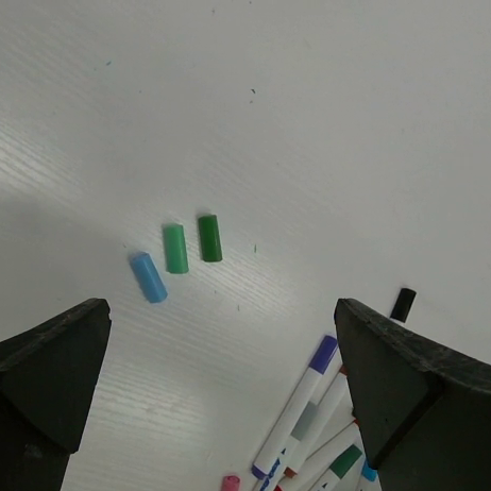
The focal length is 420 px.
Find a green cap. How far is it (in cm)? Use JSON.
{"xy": [349, 457], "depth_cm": 35.7}
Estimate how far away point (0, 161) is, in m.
0.217
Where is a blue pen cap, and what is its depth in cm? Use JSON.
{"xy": [144, 268], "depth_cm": 25.1}
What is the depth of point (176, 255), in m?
0.260
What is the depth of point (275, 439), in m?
0.317
